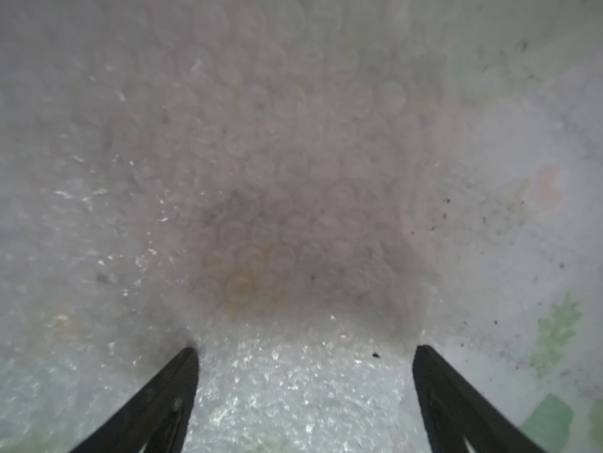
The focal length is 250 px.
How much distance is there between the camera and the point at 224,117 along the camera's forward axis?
0.079m

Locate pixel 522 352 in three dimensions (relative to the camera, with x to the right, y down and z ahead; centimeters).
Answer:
(9.7, 5.1, 10.8)

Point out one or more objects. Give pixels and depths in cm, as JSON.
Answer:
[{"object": "mat", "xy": [563, 236], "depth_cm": 9.5}]

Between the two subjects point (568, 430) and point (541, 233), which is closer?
point (541, 233)

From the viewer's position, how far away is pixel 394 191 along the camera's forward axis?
87mm

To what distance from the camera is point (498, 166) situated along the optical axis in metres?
0.087

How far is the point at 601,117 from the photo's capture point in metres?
0.084

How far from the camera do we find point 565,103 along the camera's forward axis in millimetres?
82

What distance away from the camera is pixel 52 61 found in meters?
0.073

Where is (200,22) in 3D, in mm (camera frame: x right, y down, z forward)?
(-29, -55, 72)

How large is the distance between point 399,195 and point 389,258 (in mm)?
22

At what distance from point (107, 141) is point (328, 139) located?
68 millimetres

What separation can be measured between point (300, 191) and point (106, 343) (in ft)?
0.289

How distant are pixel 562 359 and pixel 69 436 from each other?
0.692 ft

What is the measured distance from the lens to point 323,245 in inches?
3.58

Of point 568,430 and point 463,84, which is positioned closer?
point 463,84

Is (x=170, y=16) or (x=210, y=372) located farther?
(x=210, y=372)

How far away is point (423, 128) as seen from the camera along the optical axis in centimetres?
8.3
